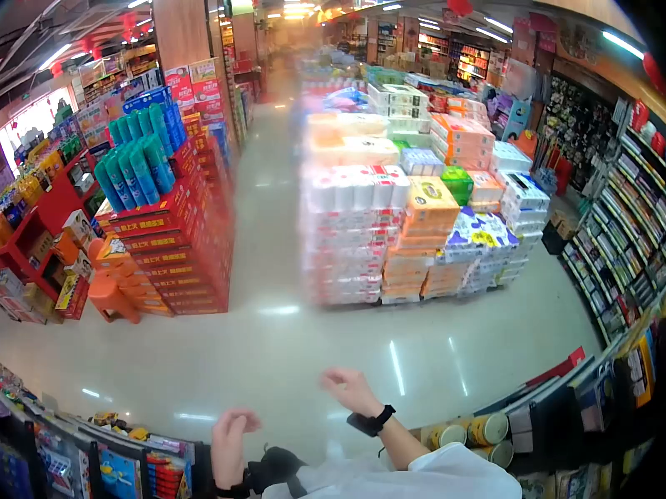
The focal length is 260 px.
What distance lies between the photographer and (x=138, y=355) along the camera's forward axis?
1367 mm

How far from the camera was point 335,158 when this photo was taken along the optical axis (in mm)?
1112

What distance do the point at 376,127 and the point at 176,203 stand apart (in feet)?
3.52

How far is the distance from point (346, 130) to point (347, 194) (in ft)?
1.31

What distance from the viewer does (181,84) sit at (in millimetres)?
1678

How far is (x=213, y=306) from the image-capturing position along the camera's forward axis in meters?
1.59

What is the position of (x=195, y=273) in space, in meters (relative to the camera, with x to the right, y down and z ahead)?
(-0.783, 0.141, 1.306)

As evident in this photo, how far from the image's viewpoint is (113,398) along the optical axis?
1007 millimetres

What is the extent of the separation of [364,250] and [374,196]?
305 millimetres

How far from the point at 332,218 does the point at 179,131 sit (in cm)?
92.4

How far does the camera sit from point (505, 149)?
4.621 ft

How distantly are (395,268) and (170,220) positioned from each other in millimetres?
1187

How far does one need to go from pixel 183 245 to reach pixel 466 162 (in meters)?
1.75

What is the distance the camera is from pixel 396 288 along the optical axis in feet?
5.14

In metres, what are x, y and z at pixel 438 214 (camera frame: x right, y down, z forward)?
(0.504, -0.164, 1.135)

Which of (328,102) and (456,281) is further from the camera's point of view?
(328,102)

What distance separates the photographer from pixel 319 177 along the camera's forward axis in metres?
1.06

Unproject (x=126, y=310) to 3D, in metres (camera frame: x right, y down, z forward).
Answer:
(-1.569, 0.473, 1.442)

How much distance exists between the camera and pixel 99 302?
51.78 inches
